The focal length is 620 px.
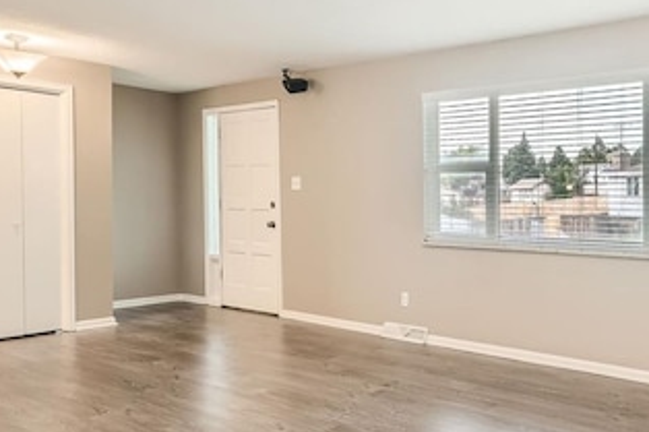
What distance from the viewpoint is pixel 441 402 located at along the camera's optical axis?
3697mm

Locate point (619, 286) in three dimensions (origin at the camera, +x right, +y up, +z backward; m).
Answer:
(1.99, -0.48, -3.93)

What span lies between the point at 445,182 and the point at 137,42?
8.77 feet

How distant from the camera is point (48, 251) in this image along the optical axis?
6220 mm

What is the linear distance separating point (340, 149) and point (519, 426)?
3316 millimetres

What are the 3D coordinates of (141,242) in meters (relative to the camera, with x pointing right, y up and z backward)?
(-1.98, -0.30, -7.70)

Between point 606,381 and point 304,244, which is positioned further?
point 304,244

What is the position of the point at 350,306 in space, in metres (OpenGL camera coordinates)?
(0.27, -0.84, -5.87)

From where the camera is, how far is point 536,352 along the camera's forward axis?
4.43m

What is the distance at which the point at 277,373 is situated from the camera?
4.52m

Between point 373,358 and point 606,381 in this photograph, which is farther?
point 373,358

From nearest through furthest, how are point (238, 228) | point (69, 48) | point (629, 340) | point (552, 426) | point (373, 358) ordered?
point (552, 426), point (629, 340), point (373, 358), point (69, 48), point (238, 228)

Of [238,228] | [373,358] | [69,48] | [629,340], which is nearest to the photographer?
[629,340]

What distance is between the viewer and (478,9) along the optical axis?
386 cm

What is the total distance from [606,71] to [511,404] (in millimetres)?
2307

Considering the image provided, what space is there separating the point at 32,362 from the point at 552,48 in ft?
14.7

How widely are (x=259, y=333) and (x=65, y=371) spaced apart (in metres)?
1.54

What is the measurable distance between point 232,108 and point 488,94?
324 cm

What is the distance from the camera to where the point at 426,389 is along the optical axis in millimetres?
3950

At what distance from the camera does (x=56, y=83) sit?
6.13 meters

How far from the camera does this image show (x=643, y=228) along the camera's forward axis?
3.84 meters

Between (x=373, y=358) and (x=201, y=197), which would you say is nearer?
(x=373, y=358)

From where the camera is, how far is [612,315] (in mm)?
3972
